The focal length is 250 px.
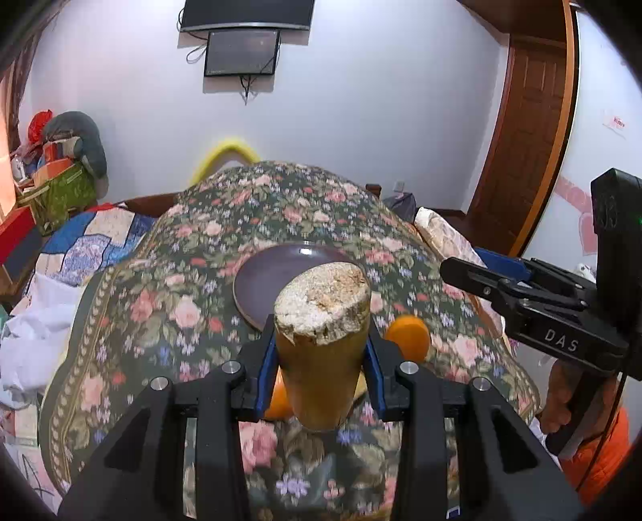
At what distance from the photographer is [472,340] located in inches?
12.86

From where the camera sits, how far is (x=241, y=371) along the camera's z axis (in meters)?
0.075

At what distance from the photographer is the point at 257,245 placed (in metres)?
0.435

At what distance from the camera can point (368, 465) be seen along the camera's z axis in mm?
163

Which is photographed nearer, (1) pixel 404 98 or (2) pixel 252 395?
(2) pixel 252 395

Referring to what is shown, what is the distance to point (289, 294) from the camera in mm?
104

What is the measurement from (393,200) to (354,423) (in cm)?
157.9

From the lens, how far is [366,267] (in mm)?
419

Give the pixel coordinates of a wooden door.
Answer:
(530, 140)

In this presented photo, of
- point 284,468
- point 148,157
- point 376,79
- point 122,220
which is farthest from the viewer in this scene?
point 376,79

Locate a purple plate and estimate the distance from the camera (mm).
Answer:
[261,281], 354 mm

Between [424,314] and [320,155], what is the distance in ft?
4.651

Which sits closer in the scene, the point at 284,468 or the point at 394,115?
the point at 284,468

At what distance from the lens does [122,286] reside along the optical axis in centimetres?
29.8

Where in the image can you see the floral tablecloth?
(181, 313)

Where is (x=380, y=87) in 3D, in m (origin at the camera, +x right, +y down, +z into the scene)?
(0.390, -1.127, 1.305)

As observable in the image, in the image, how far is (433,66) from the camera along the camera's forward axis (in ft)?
4.075

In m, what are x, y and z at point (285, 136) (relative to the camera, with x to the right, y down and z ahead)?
(-0.222, -0.756, 1.387)

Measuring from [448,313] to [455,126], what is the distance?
1922 millimetres

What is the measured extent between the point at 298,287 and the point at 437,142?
2.049 metres
